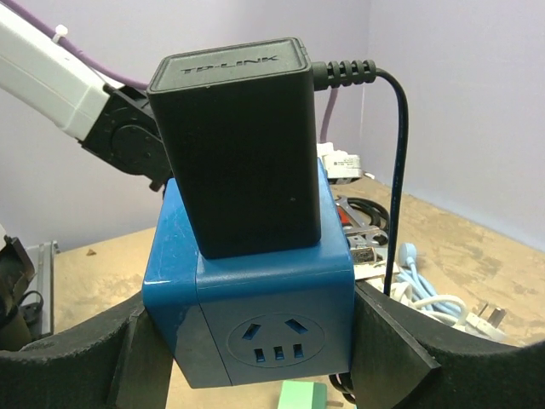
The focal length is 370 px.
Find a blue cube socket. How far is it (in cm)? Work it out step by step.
Location: (252, 313)
Edges: (142, 290), (351, 265)
Size in pixels = sqrt((351 - 142)^2 + (290 - 265)^2) = 210 px
True size: about 5.7 cm
Distance from the camera = focal length * true size / size in pixels = 370 * 5.7 / 210 = 10.0 cm
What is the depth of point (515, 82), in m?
0.594
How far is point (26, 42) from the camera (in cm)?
28.1
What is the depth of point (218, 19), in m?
0.688
